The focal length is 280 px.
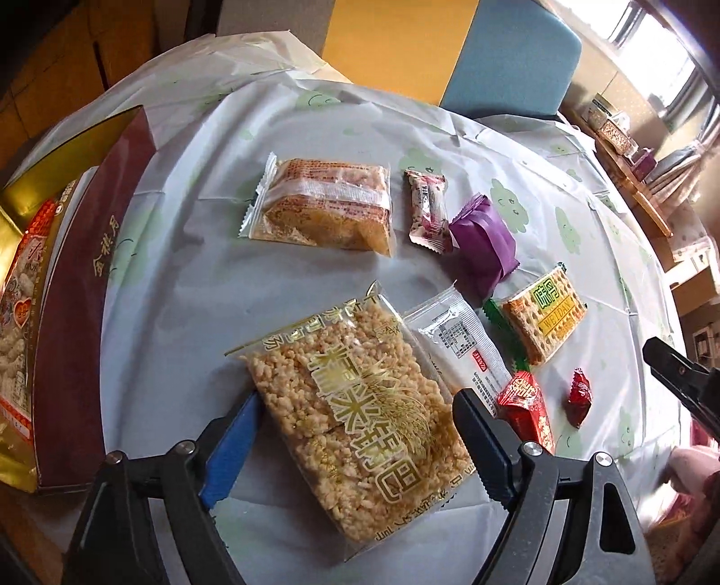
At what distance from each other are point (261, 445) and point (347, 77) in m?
0.882

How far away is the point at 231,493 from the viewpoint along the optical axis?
9.9 cm

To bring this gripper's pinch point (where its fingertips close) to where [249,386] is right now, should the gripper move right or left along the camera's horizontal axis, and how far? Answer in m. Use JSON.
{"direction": "left", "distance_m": 0.051}

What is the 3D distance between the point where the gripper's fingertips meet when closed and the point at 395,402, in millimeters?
25

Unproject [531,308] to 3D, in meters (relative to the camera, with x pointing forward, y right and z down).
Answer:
(0.158, 0.115, -0.004)

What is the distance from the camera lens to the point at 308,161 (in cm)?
15.8

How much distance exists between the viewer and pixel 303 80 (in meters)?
0.225

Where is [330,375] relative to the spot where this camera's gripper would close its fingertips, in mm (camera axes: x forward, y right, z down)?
(-20, -11, -10)

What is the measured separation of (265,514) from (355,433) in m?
0.062

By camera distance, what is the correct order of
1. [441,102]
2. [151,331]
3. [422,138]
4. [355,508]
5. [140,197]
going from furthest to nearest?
[441,102] → [422,138] → [140,197] → [151,331] → [355,508]

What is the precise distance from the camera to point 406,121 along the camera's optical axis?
0.769 feet

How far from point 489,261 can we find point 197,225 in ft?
0.606

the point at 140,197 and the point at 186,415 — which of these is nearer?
the point at 186,415

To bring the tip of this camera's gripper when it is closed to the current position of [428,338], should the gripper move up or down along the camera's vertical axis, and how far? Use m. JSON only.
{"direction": "up", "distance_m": 0.023}

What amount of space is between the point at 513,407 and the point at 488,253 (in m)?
0.093

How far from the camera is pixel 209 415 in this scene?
11.1cm

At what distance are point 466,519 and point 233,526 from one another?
0.122 meters

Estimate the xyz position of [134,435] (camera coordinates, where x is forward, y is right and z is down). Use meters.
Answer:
(0.097, -0.114, 0.062)

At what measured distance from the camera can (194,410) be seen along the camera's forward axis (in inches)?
4.33

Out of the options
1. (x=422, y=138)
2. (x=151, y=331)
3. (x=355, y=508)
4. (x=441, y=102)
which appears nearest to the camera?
(x=355, y=508)

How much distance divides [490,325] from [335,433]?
0.120 metres

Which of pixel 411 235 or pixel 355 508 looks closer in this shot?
pixel 355 508

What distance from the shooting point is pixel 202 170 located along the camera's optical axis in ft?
0.529

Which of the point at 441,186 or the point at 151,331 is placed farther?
the point at 441,186

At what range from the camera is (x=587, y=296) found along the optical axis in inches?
8.16

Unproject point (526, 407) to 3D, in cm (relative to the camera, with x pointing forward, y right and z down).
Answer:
(12.3, 9.1, 5.0)

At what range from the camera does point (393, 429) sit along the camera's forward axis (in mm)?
106
